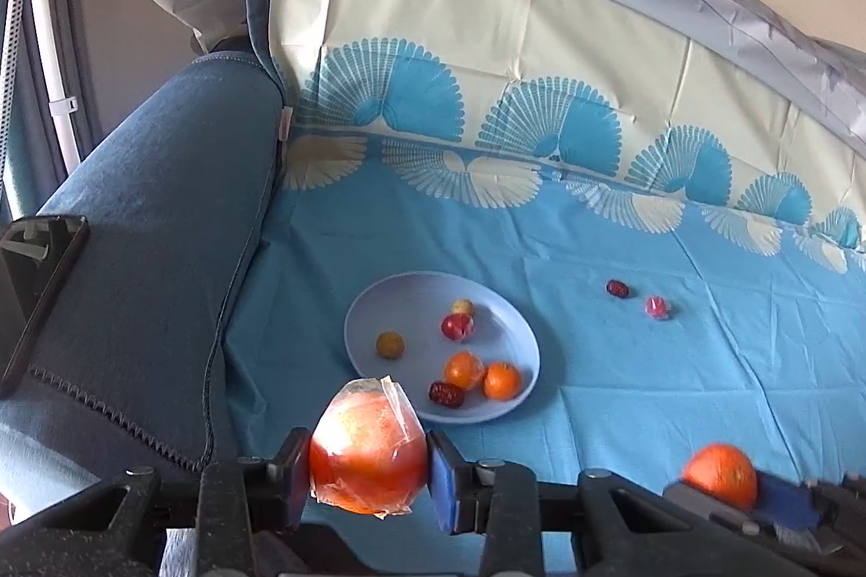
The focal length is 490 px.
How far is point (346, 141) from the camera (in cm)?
75.3
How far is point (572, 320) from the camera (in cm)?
55.3
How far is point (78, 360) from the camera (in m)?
0.260
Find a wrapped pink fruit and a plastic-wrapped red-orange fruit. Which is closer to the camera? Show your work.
Wrapped pink fruit: pixel (657, 307), depth: about 55.7 cm
Plastic-wrapped red-orange fruit: pixel (366, 455), depth: about 12.8 cm
Depths: 12.8 < 55.7
Answer: plastic-wrapped red-orange fruit
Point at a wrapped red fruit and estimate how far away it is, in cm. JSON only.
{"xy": [458, 327], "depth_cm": 49.3}
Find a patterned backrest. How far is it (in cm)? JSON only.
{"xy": [517, 80], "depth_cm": 69.8}
